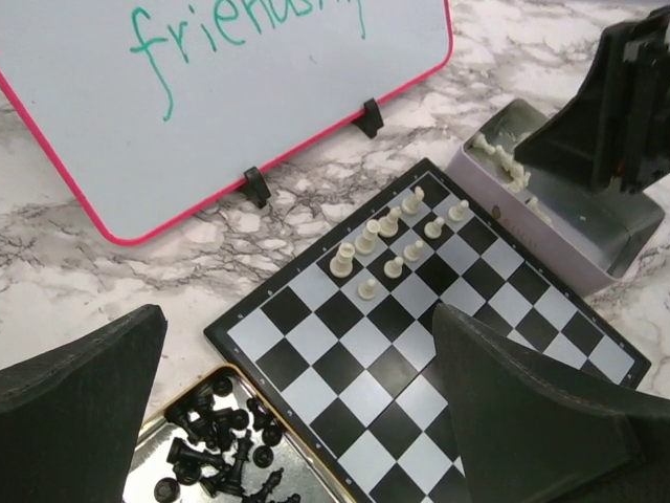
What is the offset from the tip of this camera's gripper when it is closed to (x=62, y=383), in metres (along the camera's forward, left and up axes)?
(-0.062, 0.041, -0.005)

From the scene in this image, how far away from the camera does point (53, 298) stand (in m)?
0.363

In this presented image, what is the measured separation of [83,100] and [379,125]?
275 millimetres

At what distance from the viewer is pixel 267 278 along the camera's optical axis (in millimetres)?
386

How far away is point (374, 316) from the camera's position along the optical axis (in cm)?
38.6

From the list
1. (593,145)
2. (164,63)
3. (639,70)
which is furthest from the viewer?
(164,63)

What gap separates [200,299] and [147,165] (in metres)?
0.118

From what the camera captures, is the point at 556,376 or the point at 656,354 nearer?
the point at 556,376

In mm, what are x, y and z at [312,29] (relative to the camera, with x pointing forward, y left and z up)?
(407, 20, 199)

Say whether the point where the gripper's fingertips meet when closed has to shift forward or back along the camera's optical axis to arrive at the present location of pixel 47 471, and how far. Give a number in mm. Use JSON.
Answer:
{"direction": "back", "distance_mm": 67}

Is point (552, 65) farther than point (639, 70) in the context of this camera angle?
Yes

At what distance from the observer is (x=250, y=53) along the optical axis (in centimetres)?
38.0

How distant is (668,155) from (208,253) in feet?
1.120

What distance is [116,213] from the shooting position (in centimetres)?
35.5

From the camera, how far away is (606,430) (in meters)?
0.062

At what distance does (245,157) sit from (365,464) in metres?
0.273

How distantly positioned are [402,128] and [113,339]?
44.5 centimetres

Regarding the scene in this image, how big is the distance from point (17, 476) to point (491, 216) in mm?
441

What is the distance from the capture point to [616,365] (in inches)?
16.06

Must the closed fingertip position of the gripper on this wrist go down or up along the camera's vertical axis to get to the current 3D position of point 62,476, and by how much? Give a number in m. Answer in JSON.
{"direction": "down", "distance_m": 0.024}

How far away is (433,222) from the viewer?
0.427m

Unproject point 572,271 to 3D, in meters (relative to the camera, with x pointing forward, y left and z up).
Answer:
(0.429, -0.221, -0.019)

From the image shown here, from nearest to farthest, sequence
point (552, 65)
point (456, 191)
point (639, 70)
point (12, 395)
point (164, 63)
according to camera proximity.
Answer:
1. point (12, 395)
2. point (639, 70)
3. point (164, 63)
4. point (456, 191)
5. point (552, 65)

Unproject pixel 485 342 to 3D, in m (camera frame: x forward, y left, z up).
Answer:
(0.108, -0.035, -0.021)

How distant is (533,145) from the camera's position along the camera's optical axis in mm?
343

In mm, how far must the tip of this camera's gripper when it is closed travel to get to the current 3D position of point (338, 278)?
248

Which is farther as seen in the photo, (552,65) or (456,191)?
(552,65)
